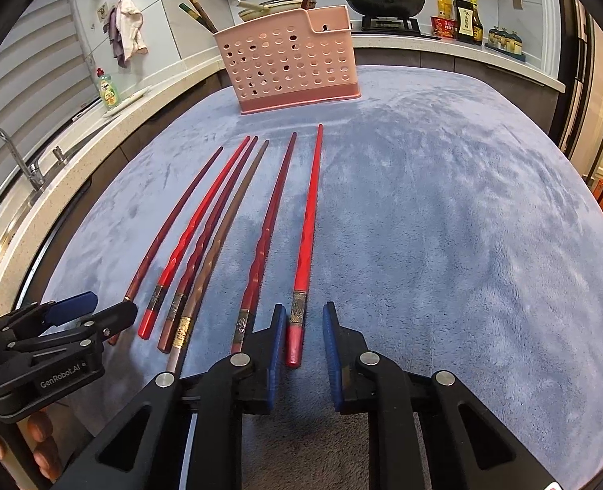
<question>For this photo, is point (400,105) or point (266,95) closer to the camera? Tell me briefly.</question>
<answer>For point (400,105) versus point (266,95), closer to the camera is point (400,105).</answer>
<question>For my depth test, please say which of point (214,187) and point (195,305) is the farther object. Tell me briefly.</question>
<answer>Comparing point (214,187) with point (195,305), the object at greater depth is point (214,187).</answer>
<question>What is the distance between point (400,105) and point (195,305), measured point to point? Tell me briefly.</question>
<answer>The straight-line distance between point (400,105) and point (195,305) is 12.4 inches.</answer>
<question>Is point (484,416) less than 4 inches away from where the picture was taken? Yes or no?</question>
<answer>Yes</answer>
